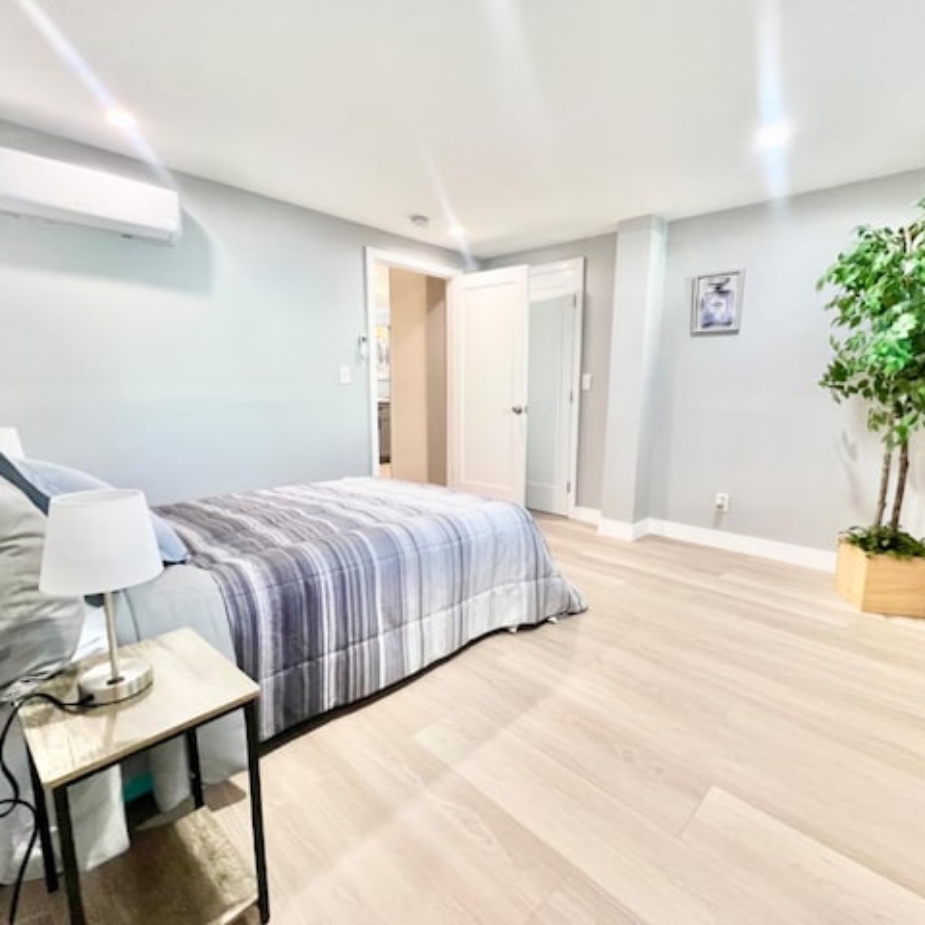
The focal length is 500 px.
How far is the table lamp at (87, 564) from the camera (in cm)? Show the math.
Edge pixels: (101, 489), (101, 705)
Real span ≈ 38.6 cm
Span in pixels = 705 - 489 = 216 px
Distance = focal length · real span / span in pixels = 500 · 38.6 / 216 = 89.4 cm
